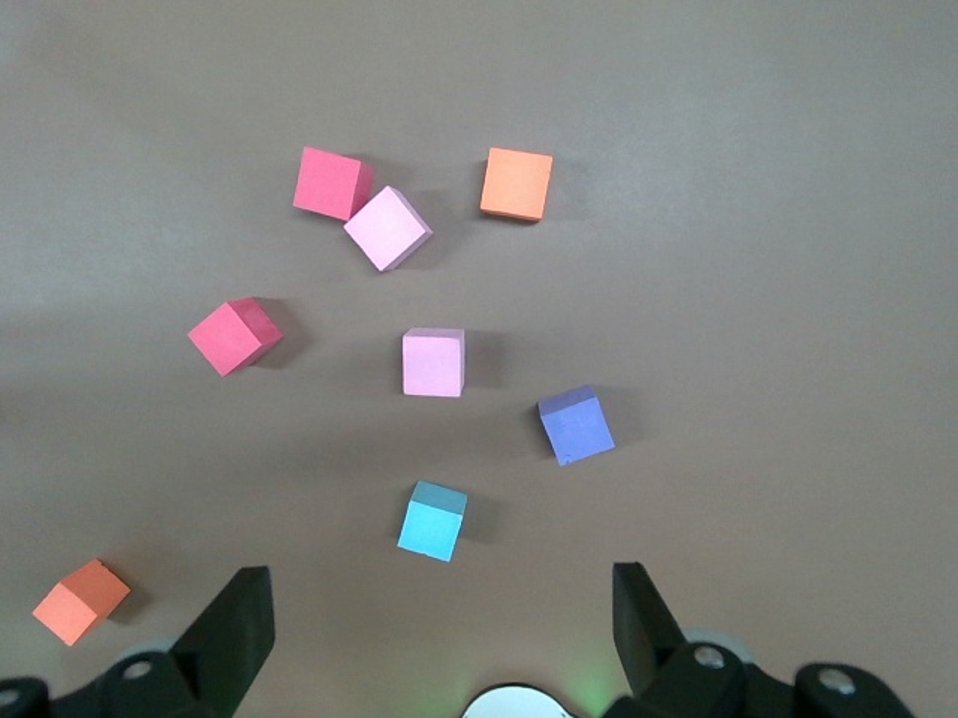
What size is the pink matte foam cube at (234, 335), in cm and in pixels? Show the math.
Actual span ≈ 7.9 cm
Edges: (207, 358), (264, 312)
Apparent span = √((264 - 207)² + (358 - 312)²) = 73 px
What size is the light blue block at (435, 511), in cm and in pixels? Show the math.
Actual span ≈ 7.5 cm
Edges: (423, 553), (442, 489)
Apparent span = √((442 - 423)² + (553 - 489)²) = 67 px
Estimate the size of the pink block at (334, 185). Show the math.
Actual span ≈ 7.2 cm
Edges: (298, 176), (370, 194)
Apparent span = √((370 - 298)² + (194 - 176)²) = 74 px
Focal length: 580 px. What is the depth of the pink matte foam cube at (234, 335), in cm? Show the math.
Distance = focal length · actual span / apparent span = 580 · 7.9 / 73 = 62.8 cm
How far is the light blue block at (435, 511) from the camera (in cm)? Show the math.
Distance = focal length · actual span / apparent span = 580 · 7.5 / 67 = 64.9 cm
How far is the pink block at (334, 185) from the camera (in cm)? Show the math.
Distance = focal length · actual span / apparent span = 580 · 7.2 / 74 = 56.4 cm
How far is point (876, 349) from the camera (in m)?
0.622
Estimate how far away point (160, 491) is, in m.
0.720
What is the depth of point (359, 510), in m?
0.705
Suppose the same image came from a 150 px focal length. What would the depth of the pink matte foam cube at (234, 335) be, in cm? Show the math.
Distance = focal length · actual span / apparent span = 150 · 7.9 / 73 = 16.2 cm
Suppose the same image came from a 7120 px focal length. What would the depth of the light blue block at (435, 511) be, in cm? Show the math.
Distance = focal length · actual span / apparent span = 7120 · 7.5 / 67 = 797.0 cm
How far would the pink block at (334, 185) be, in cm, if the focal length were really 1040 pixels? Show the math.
Distance = focal length · actual span / apparent span = 1040 · 7.2 / 74 = 101.2 cm
